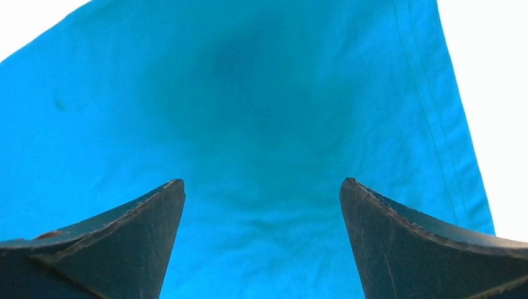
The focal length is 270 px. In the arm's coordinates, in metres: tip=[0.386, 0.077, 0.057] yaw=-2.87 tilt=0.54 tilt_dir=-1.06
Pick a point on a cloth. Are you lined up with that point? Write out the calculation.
Cloth: pixel (259, 99)
Going straight down, the gripper lands at: (267, 155)
Error right in the image: about -0.006 m
Error up in the image: about 0.038 m
Image right, in the arm's axes = (cos(yaw), sin(yaw)) = (cos(-2.87), sin(-2.87)) = (-0.963, -0.268)
Image up, in the arm's axes = (-sin(yaw), cos(yaw)) = (0.268, -0.963)
Move = error right * image right + error up * image up = -0.006 * (-0.963, -0.268) + 0.038 * (0.268, -0.963) = (0.016, -0.035) m
Target = tip + move = (0.386, 0.077) + (0.016, -0.035) = (0.402, 0.042) m
Distance to move = sqrt(0.016^2 + (-0.035)^2) = 0.038 m
Lined up (within 0.02 m)? 0.038 >= 0.02, so no
